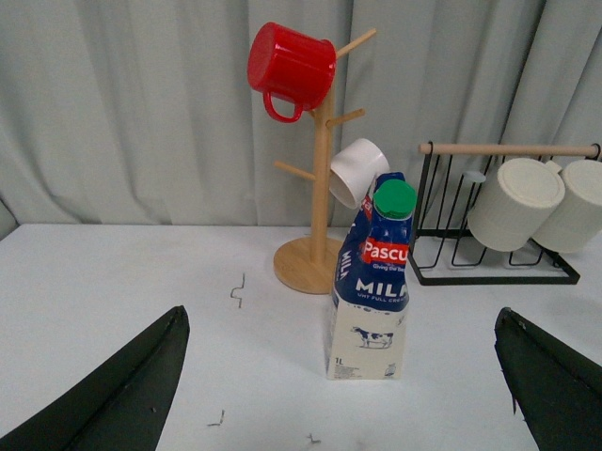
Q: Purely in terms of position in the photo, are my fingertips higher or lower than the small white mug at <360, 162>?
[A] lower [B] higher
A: A
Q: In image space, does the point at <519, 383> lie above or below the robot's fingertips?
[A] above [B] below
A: B
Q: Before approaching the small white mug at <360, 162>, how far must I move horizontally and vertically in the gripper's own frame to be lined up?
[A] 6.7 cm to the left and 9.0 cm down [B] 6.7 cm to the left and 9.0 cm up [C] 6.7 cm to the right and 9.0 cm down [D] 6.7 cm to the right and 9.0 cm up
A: C
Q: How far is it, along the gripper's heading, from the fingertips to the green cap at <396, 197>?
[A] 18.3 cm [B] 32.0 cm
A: A
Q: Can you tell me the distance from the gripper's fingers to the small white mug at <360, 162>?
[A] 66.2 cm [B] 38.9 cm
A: B
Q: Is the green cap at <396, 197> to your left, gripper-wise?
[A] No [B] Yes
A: A
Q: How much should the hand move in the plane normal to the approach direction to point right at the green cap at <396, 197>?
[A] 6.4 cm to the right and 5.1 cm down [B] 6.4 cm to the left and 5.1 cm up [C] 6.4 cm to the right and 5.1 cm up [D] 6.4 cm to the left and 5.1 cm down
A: A
